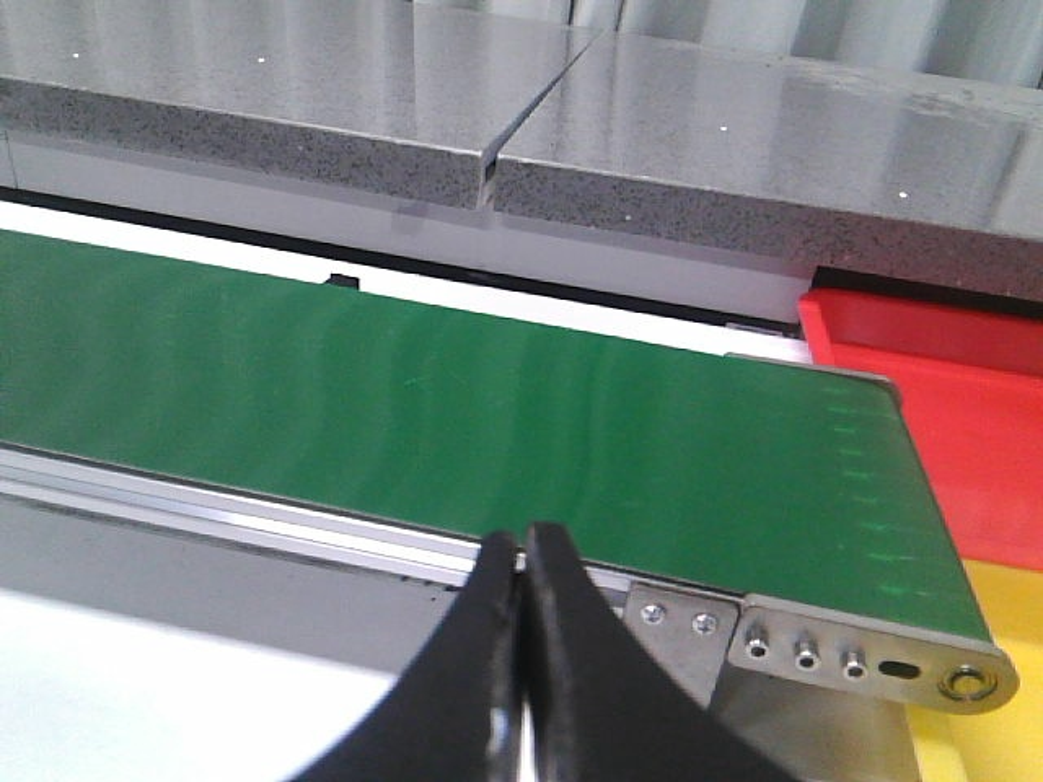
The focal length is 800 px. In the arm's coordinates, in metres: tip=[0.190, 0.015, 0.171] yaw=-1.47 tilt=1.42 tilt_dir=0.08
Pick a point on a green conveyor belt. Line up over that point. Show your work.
Green conveyor belt: pixel (729, 473)
Going straight down, the gripper lands: below the image
Gap right in the image ≈ 0.082 m
Gap up in the image ≈ 0.154 m
Image right, in the arm's axes = (cos(yaw), sin(yaw)) = (cos(-1.47), sin(-1.47)) = (0.101, -0.995)
Image up, in the arm's axes = (-sin(yaw), cos(yaw)) = (0.995, 0.101)
Move = gap right · image right + gap up · image up = 0.082 · (0.101, -0.995) + 0.154 · (0.995, 0.101) = (0.162, -0.066) m
New position = tip + move = (0.190, 0.015) + (0.162, -0.066) = (0.352, -0.051) m
Length of the move = √(0.162² + (-0.066)²) = 0.175 m
Already lined up (within 0.02 m)? 0.175 ≥ 0.02, so no
